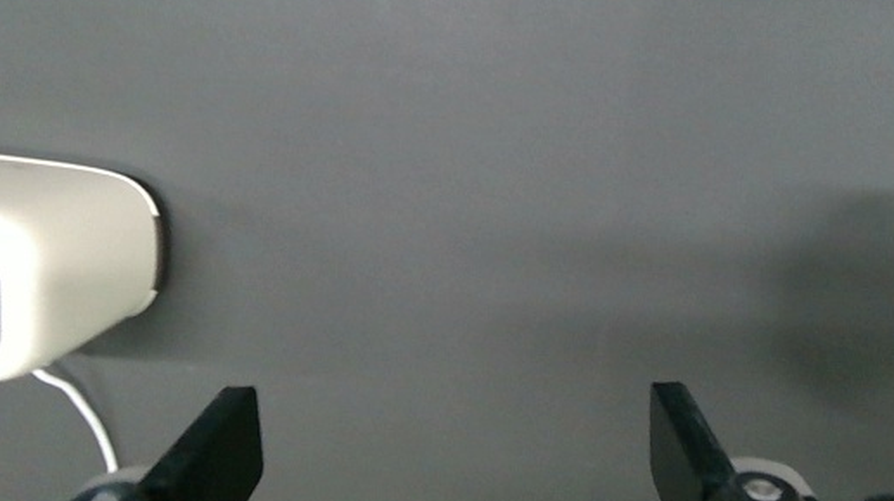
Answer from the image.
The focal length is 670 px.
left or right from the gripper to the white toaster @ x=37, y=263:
Left.
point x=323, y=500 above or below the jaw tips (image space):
Below.
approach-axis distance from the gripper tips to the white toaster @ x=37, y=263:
28.4 cm.
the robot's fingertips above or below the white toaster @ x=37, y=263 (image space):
Below.
